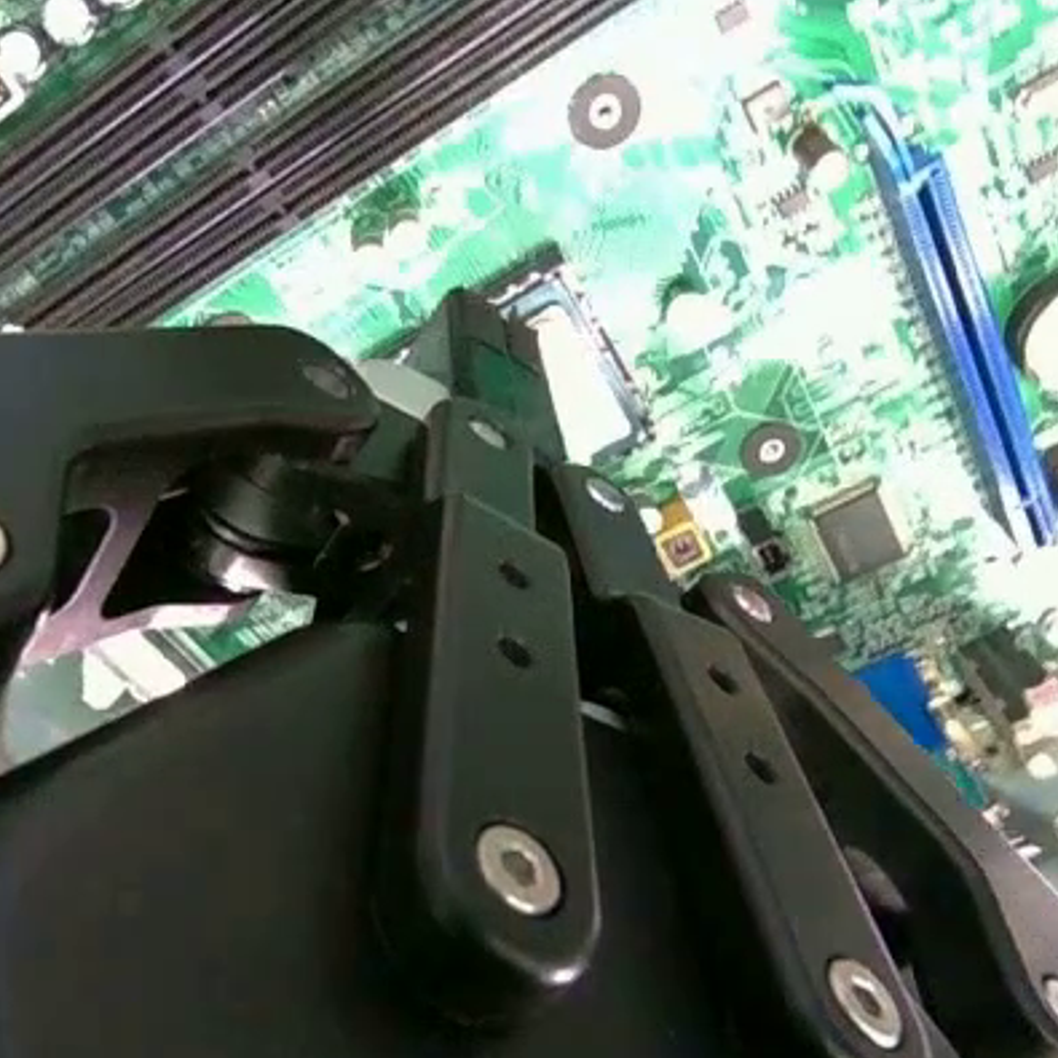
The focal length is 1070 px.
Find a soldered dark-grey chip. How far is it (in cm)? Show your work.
Position in the image: (861, 539)
Endpoints: (823, 551), (891, 519)
Span in pixels = √((891 − 823)² + (551 − 519)²) = 75 px
Actual span ≈ 1.5 cm
Depth = focal length × actual span ÷ span in pixels = 1070 × 1.5 ÷ 75 = 21.4 cm
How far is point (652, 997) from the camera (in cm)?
7.5
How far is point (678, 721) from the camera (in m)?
0.095
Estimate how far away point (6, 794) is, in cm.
6.5
